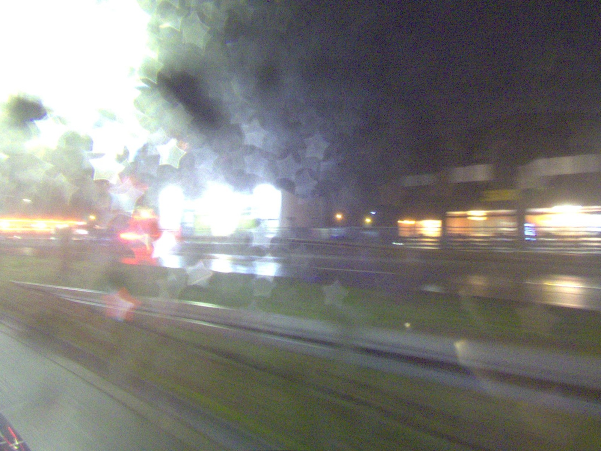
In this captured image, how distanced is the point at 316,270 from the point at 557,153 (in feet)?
60.8

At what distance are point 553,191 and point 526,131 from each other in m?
3.87

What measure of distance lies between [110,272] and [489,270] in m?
12.3

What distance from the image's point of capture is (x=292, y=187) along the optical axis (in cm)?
4218

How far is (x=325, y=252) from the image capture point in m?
17.4

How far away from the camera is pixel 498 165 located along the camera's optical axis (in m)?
24.1

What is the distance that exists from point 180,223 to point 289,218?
41.0 ft

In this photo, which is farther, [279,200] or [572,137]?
[279,200]

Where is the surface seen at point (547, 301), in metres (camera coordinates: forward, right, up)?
(6.83, 4.36, -1.31)

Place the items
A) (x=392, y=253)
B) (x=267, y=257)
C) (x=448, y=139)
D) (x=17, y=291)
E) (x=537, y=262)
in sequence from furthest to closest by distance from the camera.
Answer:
(x=448, y=139)
(x=267, y=257)
(x=392, y=253)
(x=537, y=262)
(x=17, y=291)

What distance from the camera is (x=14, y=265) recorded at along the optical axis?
1412 cm

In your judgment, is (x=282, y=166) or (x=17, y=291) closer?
(x=17, y=291)

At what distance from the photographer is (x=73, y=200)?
11920 mm

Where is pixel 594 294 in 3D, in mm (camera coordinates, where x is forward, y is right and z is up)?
(7931, 5975, -1362)

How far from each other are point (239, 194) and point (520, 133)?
1007 inches

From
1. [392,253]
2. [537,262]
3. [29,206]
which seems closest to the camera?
[537,262]

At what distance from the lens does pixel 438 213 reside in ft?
84.4

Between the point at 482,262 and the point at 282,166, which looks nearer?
the point at 482,262

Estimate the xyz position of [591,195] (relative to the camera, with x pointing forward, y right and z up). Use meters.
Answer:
(21.78, 16.28, 1.60)

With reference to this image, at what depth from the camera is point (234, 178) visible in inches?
845

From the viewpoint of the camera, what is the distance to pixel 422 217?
86.4 feet

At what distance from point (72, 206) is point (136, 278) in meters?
4.07

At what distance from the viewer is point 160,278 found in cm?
1013
